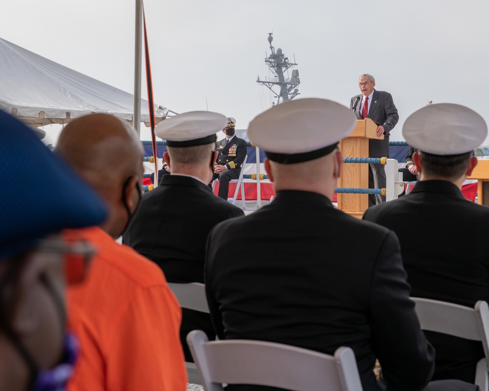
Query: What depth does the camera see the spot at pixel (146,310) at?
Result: The spot at pixel (146,310) sits about 68.6 inches away.
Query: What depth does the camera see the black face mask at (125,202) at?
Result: The black face mask at (125,202) sits about 75.0 inches away.
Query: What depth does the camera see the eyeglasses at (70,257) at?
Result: The eyeglasses at (70,257) sits about 56.3 inches away.
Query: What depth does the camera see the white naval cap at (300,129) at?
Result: The white naval cap at (300,129) sits about 84.4 inches away.
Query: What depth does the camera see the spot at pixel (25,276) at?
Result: The spot at pixel (25,276) sits about 55.3 inches away.
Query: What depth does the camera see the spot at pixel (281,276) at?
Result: The spot at pixel (281,276) sits about 80.3 inches away.
